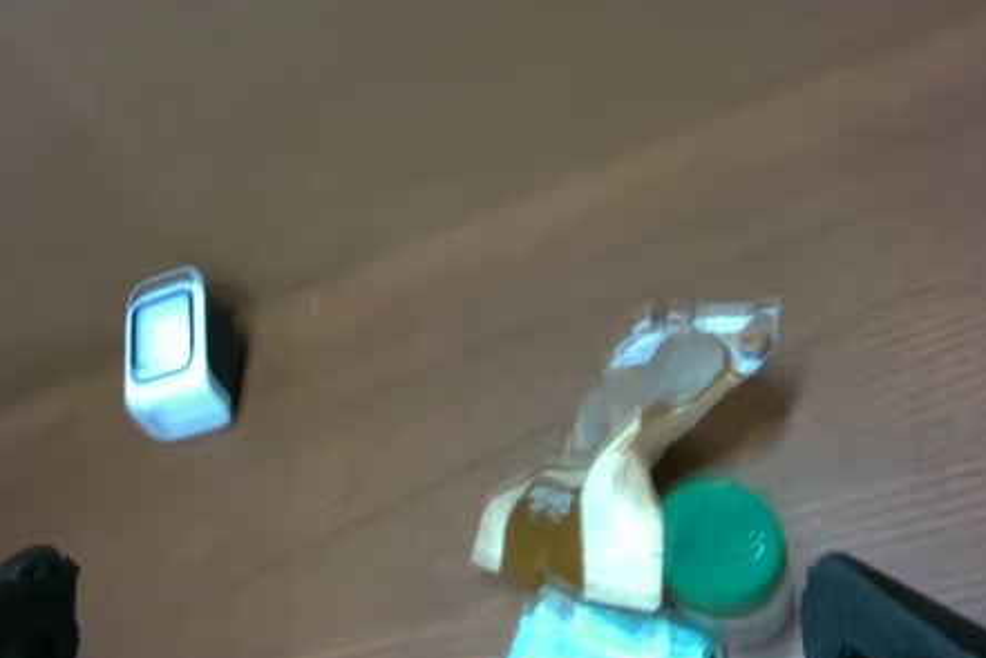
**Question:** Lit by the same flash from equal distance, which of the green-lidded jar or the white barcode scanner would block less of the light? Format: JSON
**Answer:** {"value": "the green-lidded jar"}

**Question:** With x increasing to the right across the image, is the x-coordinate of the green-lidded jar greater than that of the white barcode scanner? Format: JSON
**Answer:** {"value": "yes"}

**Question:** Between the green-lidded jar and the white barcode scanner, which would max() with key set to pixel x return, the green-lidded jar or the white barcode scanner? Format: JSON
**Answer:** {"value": "the green-lidded jar"}

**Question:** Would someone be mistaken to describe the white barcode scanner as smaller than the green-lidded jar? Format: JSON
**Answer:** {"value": "yes"}

